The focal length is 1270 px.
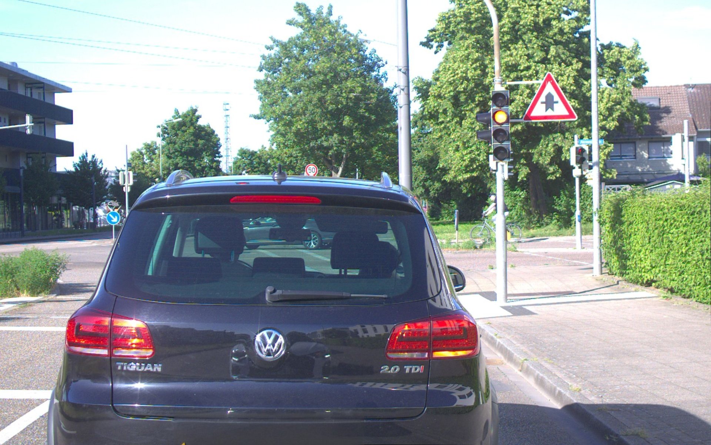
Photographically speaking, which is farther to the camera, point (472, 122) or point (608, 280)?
point (472, 122)

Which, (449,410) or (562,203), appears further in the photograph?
(562,203)

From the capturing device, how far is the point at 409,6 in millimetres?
51597

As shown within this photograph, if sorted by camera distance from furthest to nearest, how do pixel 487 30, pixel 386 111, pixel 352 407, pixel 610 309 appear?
pixel 386 111 → pixel 487 30 → pixel 610 309 → pixel 352 407

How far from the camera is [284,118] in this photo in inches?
2791

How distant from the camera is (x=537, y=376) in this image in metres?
11.6

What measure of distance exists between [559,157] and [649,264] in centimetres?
2850

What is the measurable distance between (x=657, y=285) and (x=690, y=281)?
3.18 meters

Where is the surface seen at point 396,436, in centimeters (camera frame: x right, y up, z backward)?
(16, -80, -467)

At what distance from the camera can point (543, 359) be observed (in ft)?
39.7

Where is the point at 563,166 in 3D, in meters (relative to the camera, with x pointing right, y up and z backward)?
(8.08, 1.98, -48.85)

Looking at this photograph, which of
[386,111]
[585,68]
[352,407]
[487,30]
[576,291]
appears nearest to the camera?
[352,407]

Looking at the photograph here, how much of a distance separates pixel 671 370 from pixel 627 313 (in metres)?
6.07

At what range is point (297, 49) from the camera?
68103 mm

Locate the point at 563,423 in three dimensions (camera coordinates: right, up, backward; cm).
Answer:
(156, -151, -937)

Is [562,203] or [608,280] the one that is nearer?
[608,280]

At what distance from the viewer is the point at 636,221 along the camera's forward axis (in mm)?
21162

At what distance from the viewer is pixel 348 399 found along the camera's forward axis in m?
4.67

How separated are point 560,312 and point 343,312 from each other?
13.5 m

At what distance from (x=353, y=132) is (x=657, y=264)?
48772 millimetres

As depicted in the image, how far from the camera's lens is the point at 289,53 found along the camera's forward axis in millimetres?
67999

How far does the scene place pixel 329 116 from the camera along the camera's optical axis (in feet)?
224

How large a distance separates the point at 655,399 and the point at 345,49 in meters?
58.8
